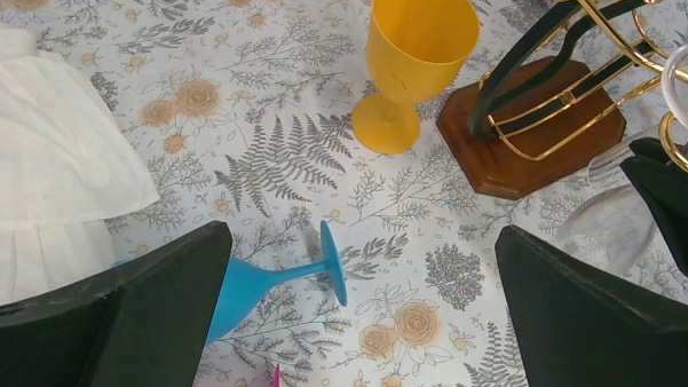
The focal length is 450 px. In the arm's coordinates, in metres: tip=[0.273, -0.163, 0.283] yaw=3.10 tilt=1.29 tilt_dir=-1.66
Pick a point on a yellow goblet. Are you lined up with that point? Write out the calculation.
Yellow goblet: pixel (426, 28)
Where the gripper would land if lowered vertically: (312, 320)
Offset right in the image ≈ 0.079 m
Offset up in the image ≈ 0.224 m
Image right, in the arm's axes = (cos(yaw), sin(yaw)) = (cos(3.10), sin(3.10)) = (-0.999, 0.042)
Image up, in the arm's axes = (-sin(yaw), cos(yaw)) = (-0.042, -0.999)
Move = offset right * image right + offset up * image up = 0.079 * (-0.999, 0.042) + 0.224 * (-0.042, -0.999) = (-0.088, -0.220) m
Goal = tip + move = (0.273, -0.163) + (-0.088, -0.220) = (0.185, -0.383) m
Distance to move = sqrt((-0.088)^2 + (-0.220)^2) = 0.237 m
Lined up (within 0.02 m)? 0.237 >= 0.02, so no
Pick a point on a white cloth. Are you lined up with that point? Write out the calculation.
White cloth: pixel (72, 174)
Where the gripper would land if lowered vertically: (312, 320)
Offset right in the image ≈ -0.215 m
Offset up in the image ≈ 0.116 m
Image right, in the arm's axes = (cos(yaw), sin(yaw)) = (cos(3.10), sin(3.10)) = (-0.999, 0.042)
Image up, in the arm's axes = (-sin(yaw), cos(yaw)) = (-0.042, -0.999)
Move = offset right * image right + offset up * image up = -0.215 * (-0.999, 0.042) + 0.116 * (-0.042, -0.999) = (0.210, -0.125) m
Goal = tip + move = (0.273, -0.163) + (0.210, -0.125) = (0.483, -0.288) m
Distance to move = sqrt(0.210^2 + (-0.125)^2) = 0.244 m
Lined up (within 0.02 m)? 0.244 >= 0.02, so no
